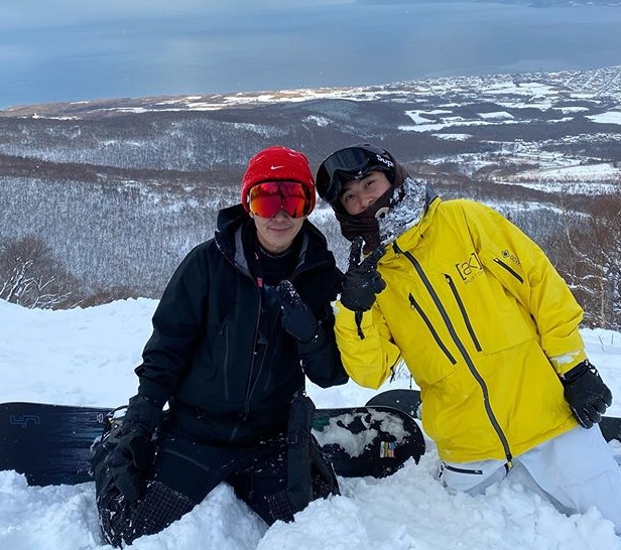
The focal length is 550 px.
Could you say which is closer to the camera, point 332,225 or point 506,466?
point 506,466

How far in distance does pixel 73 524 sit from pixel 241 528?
72cm

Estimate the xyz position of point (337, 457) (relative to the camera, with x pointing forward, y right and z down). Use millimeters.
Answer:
(3111, 151, 1036)

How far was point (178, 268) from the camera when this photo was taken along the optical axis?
2.73 metres

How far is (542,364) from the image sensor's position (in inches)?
93.1

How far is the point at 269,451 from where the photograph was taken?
266 cm

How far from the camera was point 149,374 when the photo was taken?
103 inches

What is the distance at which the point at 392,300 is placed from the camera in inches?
96.0

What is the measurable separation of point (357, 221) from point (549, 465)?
134 centimetres

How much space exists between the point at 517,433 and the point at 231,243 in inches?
59.9

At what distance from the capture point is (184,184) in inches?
1881

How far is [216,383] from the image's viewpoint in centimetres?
258

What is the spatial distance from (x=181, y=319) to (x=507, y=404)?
59.3 inches

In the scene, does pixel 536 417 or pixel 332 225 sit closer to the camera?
pixel 536 417

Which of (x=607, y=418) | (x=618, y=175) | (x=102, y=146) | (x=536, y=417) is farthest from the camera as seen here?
(x=102, y=146)

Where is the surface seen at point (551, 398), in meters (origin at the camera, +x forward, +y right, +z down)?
(2.36, 1.03, 0.53)

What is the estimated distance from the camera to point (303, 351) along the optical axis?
2424 millimetres

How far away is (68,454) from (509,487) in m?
2.32

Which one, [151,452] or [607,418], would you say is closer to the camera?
[151,452]

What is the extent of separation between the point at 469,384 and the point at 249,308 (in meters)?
1.03

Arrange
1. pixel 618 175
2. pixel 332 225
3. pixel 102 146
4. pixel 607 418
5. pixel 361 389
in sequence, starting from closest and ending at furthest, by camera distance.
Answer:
1. pixel 607 418
2. pixel 361 389
3. pixel 332 225
4. pixel 618 175
5. pixel 102 146

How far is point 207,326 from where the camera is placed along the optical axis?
104 inches

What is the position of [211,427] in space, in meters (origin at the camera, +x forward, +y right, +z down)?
(2.63, -0.48, 0.73)
